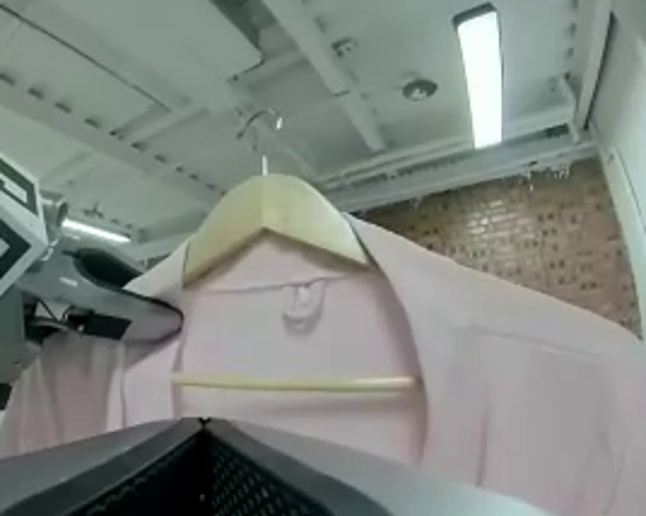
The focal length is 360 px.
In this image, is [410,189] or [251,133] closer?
[251,133]

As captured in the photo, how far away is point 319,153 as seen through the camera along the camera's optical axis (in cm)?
311.1

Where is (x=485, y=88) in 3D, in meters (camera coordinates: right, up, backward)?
(0.908, 0.884, -1.881)

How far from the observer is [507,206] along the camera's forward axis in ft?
9.583

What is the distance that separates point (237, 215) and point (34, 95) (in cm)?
272.6

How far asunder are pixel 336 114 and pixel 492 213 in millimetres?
1463

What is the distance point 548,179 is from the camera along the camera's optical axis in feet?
9.278

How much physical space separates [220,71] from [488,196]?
2316mm

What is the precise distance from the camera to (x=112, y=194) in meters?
3.465

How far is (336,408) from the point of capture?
19.8 cm

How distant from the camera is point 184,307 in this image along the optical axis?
255 millimetres

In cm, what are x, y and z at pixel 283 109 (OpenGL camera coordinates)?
(-25.4, 107.8, -254.2)

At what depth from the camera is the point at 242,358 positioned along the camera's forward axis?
230 mm

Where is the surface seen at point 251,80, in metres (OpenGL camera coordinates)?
(-0.423, 1.176, -2.234)

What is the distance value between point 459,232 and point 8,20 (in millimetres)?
3460

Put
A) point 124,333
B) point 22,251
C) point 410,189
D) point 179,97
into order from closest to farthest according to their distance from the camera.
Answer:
1. point 22,251
2. point 124,333
3. point 179,97
4. point 410,189

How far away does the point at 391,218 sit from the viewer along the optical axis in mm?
3290

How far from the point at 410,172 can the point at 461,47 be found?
168.2 centimetres

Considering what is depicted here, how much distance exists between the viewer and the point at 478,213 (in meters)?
3.004

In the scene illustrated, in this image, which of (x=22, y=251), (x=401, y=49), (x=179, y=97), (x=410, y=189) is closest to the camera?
(x=22, y=251)

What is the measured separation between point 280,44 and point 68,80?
1419mm

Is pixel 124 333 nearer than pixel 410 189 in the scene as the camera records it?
Yes
